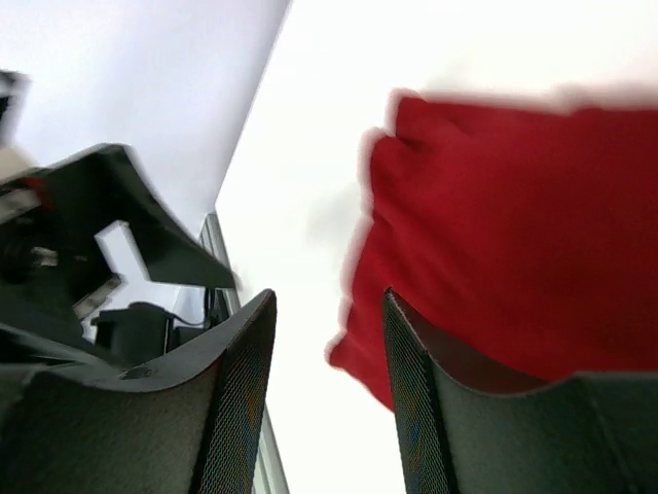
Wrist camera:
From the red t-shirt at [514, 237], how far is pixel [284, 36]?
The red t-shirt at [514, 237] and pixel [284, 36] sit about 524 millimetres from each other.
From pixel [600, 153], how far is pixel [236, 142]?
Pixel [600, 153] and pixel [236, 142] sit about 632 millimetres from each other.
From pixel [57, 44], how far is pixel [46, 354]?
Pixel [57, 44] and pixel [46, 354] sit about 534 millimetres from each other.
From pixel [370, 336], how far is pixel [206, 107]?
Pixel [370, 336] and pixel [206, 107] sit about 541 millimetres from each other.
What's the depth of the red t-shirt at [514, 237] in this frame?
The estimated depth of the red t-shirt at [514, 237] from the camera is 191 millimetres.
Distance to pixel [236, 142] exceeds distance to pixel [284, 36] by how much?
The camera's distance to pixel [236, 142] is greater than its distance to pixel [284, 36] by 126 millimetres.
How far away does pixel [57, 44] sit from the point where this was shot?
The image puts pixel [57, 44] at a depth of 544 millimetres.
